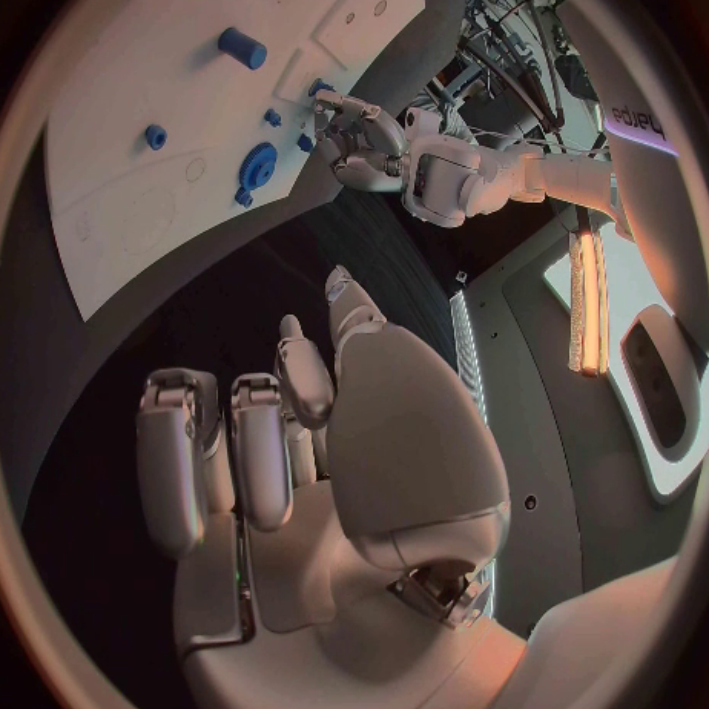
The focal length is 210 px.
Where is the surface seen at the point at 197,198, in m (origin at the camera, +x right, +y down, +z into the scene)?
(-0.174, -0.140, 0.165)

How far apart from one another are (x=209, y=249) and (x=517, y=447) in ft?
5.639

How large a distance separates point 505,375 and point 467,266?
157.9 centimetres

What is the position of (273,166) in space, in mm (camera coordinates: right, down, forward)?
(-108, -205, 224)

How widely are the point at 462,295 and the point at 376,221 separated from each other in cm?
150.4

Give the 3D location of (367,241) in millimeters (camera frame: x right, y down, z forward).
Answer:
(110, -741, 1603)

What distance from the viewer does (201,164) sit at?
0.139 meters

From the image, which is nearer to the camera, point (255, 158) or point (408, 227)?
point (255, 158)

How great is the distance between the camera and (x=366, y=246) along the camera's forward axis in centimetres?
155.4

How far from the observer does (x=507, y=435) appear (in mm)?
1215

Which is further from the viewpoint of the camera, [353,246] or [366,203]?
[366,203]

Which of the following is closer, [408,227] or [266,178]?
[266,178]

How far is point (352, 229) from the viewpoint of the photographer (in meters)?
1.469

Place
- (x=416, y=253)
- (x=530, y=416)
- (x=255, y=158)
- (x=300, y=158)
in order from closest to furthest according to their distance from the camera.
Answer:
(x=255, y=158), (x=300, y=158), (x=530, y=416), (x=416, y=253)

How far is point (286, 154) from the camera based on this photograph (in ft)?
0.837

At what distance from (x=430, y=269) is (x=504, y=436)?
207.7 centimetres

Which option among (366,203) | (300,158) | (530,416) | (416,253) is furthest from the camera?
(416,253)

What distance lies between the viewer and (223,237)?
0.926ft

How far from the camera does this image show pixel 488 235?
7.335ft

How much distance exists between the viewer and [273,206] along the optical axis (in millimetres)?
369

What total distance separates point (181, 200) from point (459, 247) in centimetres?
300.5

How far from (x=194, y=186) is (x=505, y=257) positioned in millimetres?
3158

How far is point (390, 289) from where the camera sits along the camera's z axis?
1.626 metres
